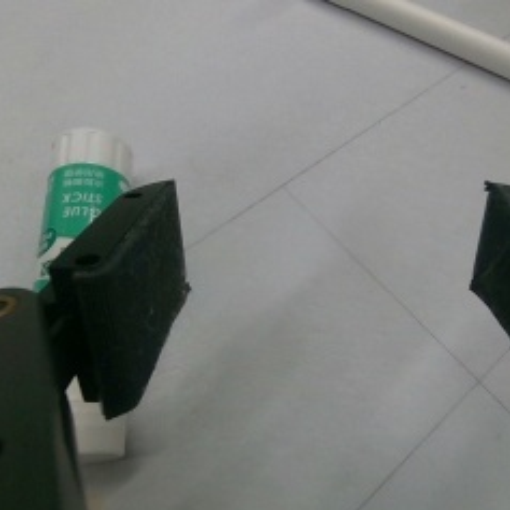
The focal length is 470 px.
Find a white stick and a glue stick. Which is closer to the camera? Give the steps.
White stick: pixel (476, 48), depth ≈ 19.7 cm
Glue stick: pixel (76, 194), depth ≈ 13.2 cm
Depths: 13.2 < 19.7
Closer to the camera: glue stick
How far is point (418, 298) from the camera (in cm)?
15.2
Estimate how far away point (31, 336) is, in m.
0.06
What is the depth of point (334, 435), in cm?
13.0
